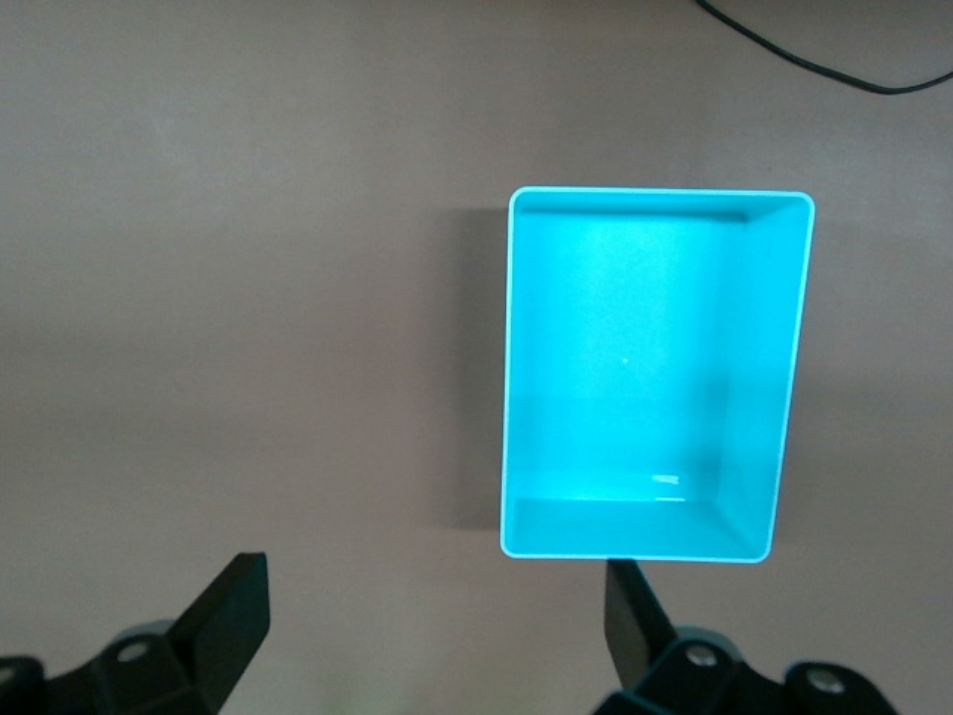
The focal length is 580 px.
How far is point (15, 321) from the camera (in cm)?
58.5
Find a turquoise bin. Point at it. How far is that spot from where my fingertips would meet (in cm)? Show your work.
Where the fingertips would meet: at (442, 569), depth ≈ 16.4 cm
Turquoise bin: at (758, 374), depth ≈ 52.4 cm
Ahead = object depth − fingertip depth = 52.4 − 16.4 = 36.0 cm
Right of the fingertips ≈ 26.5 cm
Down from the fingertips ≈ -4.6 cm
Straight-line distance = √(ahead² + right² + down²) = √(36.0² + 26.5² + (-4.6)²) = 44.9 cm
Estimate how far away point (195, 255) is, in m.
0.567
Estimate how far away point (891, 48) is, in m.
0.514
